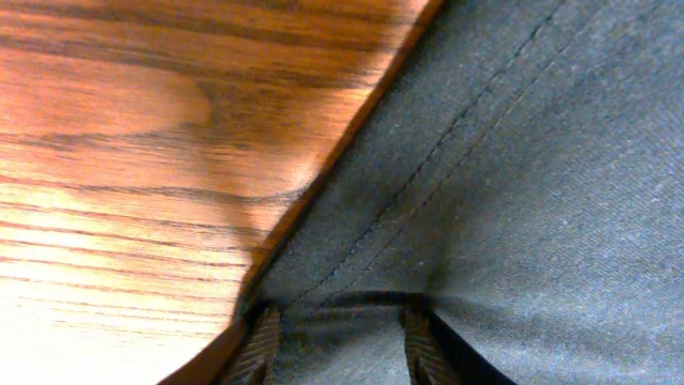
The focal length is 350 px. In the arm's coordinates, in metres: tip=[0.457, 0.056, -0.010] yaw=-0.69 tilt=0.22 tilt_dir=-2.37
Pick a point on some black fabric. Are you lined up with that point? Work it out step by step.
Black fabric: pixel (499, 203)
Going straight down, the gripper lands at: (339, 313)
Gap right in the image ≈ 0.033 m
Gap up in the image ≈ 0.039 m
Image right, in the arm's axes = (cos(yaw), sin(yaw)) = (cos(-0.69), sin(-0.69)) = (0.771, -0.637)
Image up, in the arm's axes = (-sin(yaw), cos(yaw)) = (0.637, 0.771)
Move = gap right * image right + gap up * image up = 0.033 * (0.771, -0.637) + 0.039 * (0.637, 0.771) = (0.050, 0.009) m
Target = tip + move = (0.457, 0.056) + (0.050, 0.009) = (0.507, 0.065) m
Distance to move = sqrt(0.050^2 + 0.009^2) = 0.051 m
Lined up (within 0.02 m)? 0.051 >= 0.02, so no
